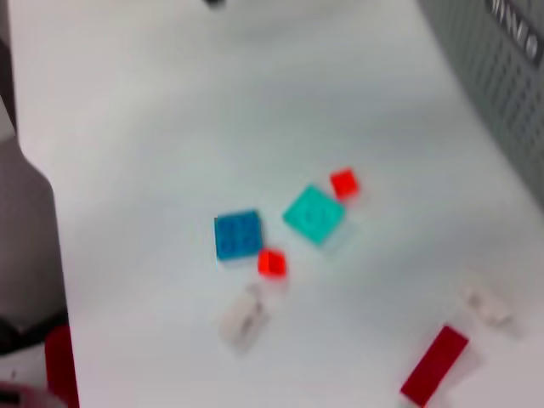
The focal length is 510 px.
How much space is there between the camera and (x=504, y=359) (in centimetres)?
30.0

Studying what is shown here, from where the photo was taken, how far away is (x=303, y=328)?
1.074 feet

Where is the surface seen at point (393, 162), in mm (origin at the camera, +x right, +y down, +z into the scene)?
(83, -32, 368)

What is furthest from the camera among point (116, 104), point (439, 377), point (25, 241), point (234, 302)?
point (25, 241)

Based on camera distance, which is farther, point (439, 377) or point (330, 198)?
point (330, 198)

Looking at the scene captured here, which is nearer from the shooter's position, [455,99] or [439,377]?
[439,377]

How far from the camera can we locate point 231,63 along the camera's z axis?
0.435m

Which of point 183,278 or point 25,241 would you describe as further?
point 25,241

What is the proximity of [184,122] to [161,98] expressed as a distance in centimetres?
3.4

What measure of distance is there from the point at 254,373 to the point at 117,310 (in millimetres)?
106

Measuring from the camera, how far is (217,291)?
0.349 metres

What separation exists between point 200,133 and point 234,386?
19.5cm

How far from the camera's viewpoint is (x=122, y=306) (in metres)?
0.356

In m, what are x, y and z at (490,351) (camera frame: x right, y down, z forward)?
(0.125, 0.084, 0.303)

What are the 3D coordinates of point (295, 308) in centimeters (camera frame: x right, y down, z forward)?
(1.2, 6.6, 33.4)

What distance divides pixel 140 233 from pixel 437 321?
0.213 m

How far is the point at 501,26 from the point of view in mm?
278

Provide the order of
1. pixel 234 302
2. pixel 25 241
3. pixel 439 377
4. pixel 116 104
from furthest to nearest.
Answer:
pixel 25 241 > pixel 116 104 > pixel 234 302 > pixel 439 377

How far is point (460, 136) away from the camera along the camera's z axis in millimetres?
367

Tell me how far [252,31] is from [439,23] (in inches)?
6.34

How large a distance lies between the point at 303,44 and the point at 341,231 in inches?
6.81

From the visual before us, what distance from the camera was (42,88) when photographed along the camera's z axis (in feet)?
1.502

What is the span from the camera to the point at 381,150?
0.374 metres
